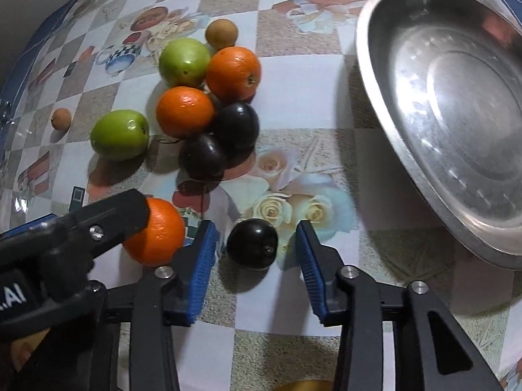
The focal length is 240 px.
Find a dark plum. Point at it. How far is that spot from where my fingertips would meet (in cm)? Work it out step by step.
Where the fingertips would meet: at (255, 231), depth ≈ 12.9 cm
Dark plum: at (251, 243), depth ≈ 11.5 cm
Forward = object depth − fingertip depth = 11.5 − 12.9 = -1.4 cm
Right of the fingertips ≈ -0.2 cm
Down from the fingertips ≈ 0.2 cm
Straight-line distance = √(forward² + right² + down²) = √((-1.4)² + (-0.2)² + 0.2²) = 1.4 cm
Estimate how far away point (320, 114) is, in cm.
14.9
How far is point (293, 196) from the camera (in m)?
0.138
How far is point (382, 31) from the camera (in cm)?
13.8
